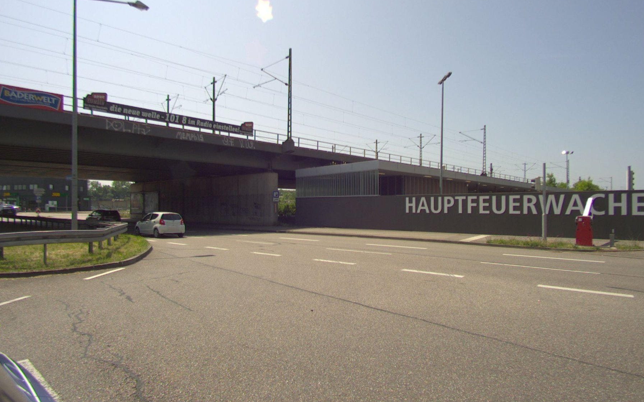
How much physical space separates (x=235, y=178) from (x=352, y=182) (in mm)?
13432

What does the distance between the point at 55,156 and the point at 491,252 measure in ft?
88.1

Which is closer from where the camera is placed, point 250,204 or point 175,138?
point 175,138

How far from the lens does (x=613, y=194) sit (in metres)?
17.9

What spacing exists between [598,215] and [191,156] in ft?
86.2

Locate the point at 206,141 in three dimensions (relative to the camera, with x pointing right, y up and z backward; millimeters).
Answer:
(-8641, 4356, -26653)

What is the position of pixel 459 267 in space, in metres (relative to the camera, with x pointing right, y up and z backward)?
(3.79, -1.79, -9.99)

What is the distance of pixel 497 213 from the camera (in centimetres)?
2104

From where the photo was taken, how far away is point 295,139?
108 feet

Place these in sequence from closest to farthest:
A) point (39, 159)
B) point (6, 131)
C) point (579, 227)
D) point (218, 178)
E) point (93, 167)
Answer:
1. point (579, 227)
2. point (6, 131)
3. point (39, 159)
4. point (93, 167)
5. point (218, 178)

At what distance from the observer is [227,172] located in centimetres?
3474

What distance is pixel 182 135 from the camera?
25371 mm

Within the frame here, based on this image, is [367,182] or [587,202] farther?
[367,182]

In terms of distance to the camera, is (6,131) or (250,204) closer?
(6,131)

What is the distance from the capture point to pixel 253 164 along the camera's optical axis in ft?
106

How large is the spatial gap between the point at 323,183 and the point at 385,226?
660 centimetres

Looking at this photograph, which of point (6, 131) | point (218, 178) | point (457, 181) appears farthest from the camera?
point (218, 178)

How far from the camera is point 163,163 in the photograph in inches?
1116

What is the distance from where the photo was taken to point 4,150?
853 inches

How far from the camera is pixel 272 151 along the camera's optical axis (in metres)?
31.0

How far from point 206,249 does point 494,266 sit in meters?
10.7

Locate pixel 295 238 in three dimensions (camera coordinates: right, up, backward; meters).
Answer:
(-1.68, -2.30, -22.45)

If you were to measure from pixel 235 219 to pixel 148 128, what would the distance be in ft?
43.5
